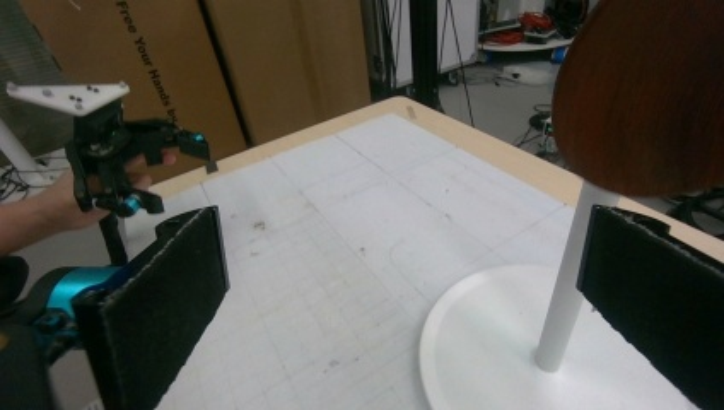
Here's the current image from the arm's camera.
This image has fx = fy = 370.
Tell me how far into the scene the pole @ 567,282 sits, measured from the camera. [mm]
236 mm

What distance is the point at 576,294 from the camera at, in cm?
23.8 cm

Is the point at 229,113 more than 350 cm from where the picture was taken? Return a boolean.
false

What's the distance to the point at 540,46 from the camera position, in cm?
238.6 cm

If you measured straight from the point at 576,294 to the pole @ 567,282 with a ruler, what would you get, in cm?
1.1 cm

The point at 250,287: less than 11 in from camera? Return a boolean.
false

